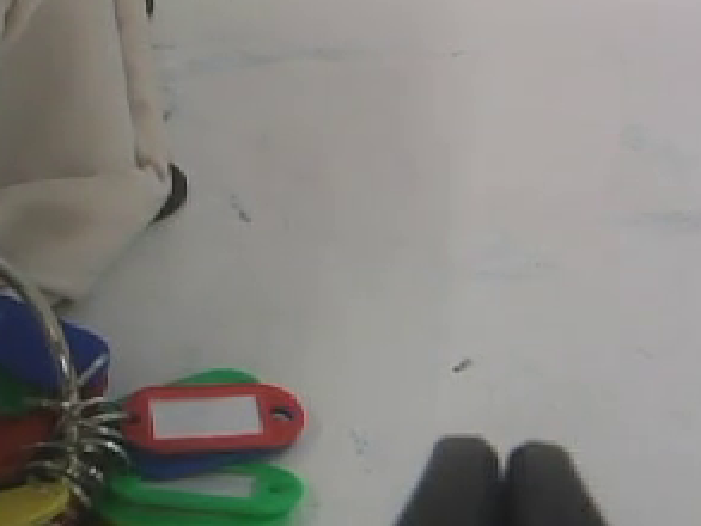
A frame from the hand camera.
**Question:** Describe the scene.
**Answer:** A bunch of colorful plastic key tags on a metal ring lies at the lower left of a scuffed whitish surface. A beige fabric item with a dark part at its edge sits at the upper left. Two dark gripper fingertips show at the bottom, and the rest of the surface is mostly empty.

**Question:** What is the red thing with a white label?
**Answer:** It is a plastic key tag.

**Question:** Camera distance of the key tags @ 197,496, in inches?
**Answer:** 12.1 inches.

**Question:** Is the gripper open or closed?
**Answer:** Closed, or nearly closed.

